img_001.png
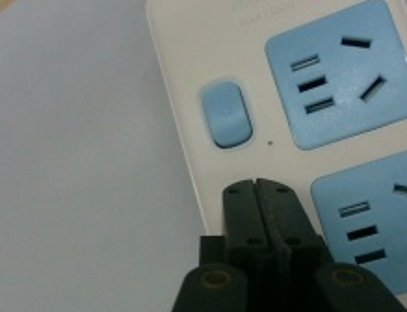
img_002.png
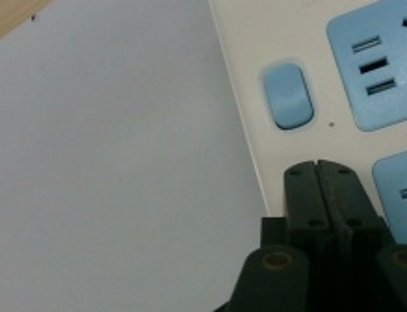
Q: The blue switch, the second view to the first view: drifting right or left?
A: left
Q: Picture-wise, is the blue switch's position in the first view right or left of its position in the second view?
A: left
